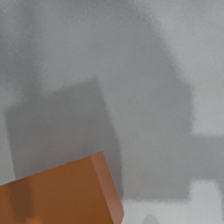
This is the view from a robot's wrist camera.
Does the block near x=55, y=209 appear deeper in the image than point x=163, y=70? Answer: No
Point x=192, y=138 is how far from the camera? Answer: 223 mm
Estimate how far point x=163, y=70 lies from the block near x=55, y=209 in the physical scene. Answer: 101 mm
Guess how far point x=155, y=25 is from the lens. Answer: 228 mm
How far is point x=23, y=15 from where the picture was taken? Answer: 237 mm
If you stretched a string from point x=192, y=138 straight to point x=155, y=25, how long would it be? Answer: 69 mm
